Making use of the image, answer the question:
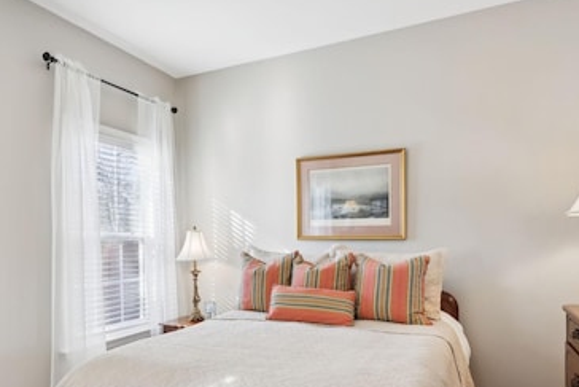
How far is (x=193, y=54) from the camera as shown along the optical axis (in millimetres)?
3514

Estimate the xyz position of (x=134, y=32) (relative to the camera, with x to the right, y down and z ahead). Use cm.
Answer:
(-109, -110, 311)

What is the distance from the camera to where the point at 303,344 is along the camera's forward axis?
1887 millimetres

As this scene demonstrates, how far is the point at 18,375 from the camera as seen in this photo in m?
2.31

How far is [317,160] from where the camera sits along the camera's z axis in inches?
132

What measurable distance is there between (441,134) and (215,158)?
176 cm

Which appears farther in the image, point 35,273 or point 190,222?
point 190,222

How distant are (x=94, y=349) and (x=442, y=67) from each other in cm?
290

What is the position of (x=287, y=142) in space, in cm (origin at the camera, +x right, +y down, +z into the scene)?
(-3, -38, 349)

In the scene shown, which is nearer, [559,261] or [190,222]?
[559,261]

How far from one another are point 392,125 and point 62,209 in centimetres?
222

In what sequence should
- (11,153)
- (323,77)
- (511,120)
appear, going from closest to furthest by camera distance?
(11,153)
(511,120)
(323,77)

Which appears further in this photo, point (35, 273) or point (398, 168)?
point (398, 168)

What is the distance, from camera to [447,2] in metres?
2.92

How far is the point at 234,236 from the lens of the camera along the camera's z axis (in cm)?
360

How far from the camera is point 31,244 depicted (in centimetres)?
246

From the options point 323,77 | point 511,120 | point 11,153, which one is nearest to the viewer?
point 11,153

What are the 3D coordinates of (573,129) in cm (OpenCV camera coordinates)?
(162, -35, 276)

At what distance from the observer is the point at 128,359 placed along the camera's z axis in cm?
162

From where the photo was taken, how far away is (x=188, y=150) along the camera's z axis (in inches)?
153

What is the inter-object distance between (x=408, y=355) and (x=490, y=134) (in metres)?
1.75

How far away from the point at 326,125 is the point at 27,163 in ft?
6.64

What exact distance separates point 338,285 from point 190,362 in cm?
120
